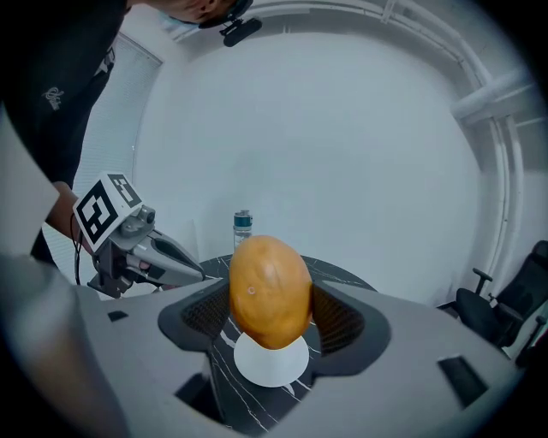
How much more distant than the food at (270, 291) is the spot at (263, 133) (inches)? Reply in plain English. About 26.8 inches.
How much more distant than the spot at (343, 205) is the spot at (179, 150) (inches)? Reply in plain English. About 7.3 inches.
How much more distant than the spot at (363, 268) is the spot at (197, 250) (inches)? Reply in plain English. About 9.9 inches.
